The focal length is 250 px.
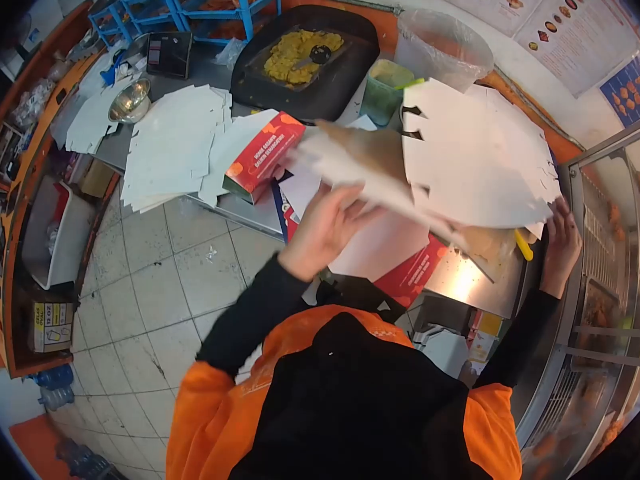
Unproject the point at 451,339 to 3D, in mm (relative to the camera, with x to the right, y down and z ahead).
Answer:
(636, 484, 1002)

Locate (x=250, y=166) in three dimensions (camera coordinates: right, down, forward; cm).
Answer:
(-12.4, -13.0, 41.4)

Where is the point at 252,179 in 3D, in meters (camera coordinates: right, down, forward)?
(-0.120, -0.107, 0.419)

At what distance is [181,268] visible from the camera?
1275 mm

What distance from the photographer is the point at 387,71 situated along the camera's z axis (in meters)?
0.471

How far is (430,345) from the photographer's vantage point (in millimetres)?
1006

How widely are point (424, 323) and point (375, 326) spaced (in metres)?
0.981

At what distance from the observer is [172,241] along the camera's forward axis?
51.29 inches

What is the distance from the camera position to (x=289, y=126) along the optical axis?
435 millimetres

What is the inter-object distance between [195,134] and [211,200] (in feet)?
0.671

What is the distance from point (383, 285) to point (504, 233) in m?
0.347

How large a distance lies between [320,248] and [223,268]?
1.183 metres

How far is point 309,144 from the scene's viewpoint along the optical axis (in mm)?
420

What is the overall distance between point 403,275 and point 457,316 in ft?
3.100

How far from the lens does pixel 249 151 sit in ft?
1.340

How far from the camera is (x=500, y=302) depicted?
0.513 meters

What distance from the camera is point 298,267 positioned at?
27.5cm

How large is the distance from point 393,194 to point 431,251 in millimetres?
255
